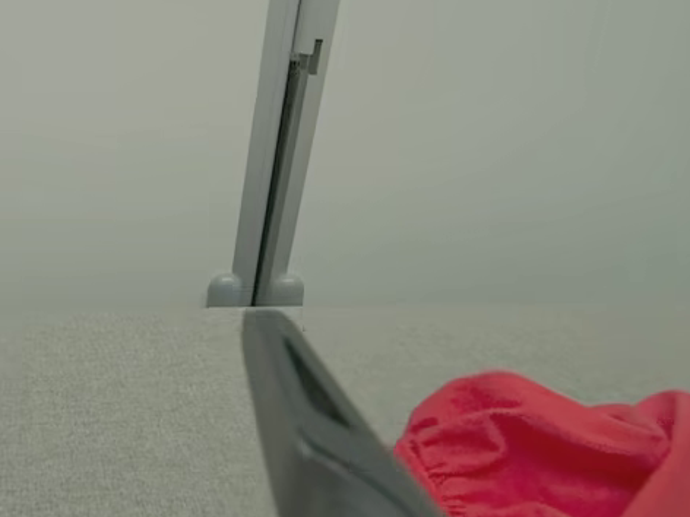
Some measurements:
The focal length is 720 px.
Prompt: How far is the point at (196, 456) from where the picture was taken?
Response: 13.0 inches

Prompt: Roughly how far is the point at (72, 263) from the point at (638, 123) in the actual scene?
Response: 26.2 inches

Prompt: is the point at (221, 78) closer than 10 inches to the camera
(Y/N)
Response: N

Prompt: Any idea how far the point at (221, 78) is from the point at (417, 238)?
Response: 12.4 inches

